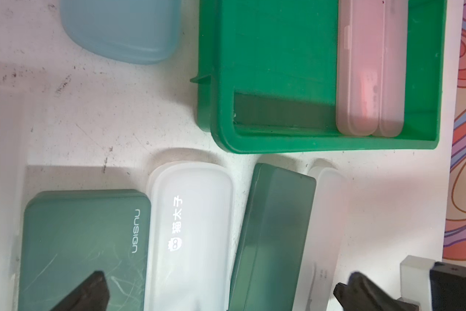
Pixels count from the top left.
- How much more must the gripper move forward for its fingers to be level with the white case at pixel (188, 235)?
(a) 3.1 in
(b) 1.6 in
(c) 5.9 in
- (a) 3.1 in
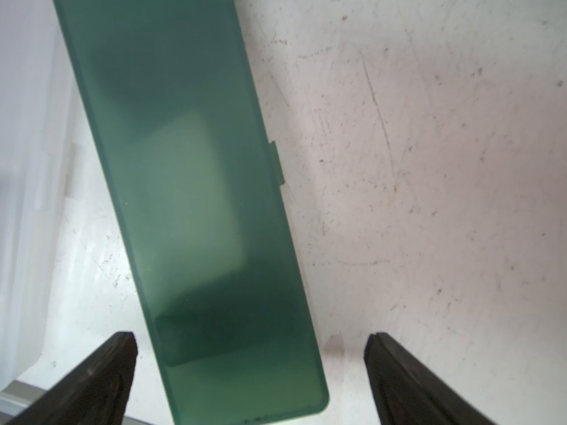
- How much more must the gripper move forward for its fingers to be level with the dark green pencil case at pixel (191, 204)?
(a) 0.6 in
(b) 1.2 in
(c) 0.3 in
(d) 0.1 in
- (b) 1.2 in
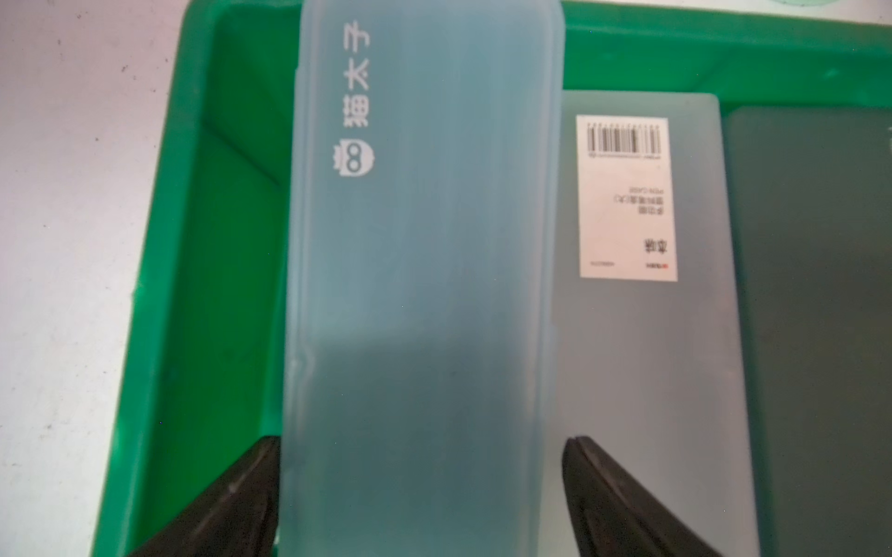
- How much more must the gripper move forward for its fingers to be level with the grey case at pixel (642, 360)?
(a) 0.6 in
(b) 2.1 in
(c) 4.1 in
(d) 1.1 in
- (d) 1.1 in
